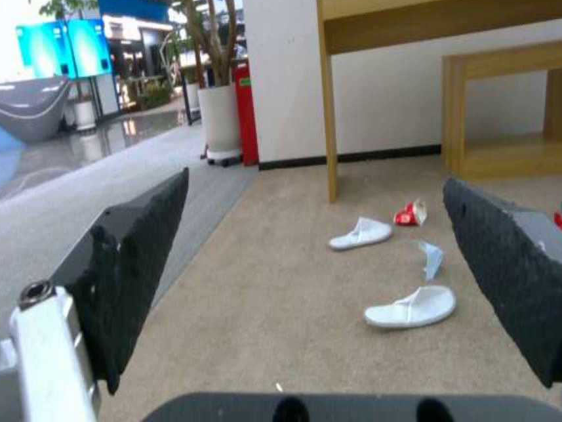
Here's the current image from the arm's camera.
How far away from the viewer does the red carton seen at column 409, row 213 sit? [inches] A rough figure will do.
50 inches

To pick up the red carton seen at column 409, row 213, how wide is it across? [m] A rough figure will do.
0.11 metres

